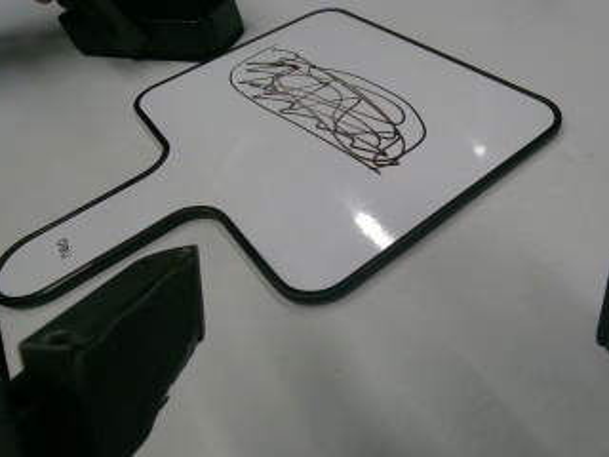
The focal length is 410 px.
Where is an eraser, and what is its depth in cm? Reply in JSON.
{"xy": [160, 23], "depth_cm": 26.8}
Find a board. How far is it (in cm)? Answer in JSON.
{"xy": [335, 151], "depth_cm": 20.0}
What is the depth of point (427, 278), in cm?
15.3
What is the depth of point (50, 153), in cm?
23.4
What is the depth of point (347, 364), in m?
0.137
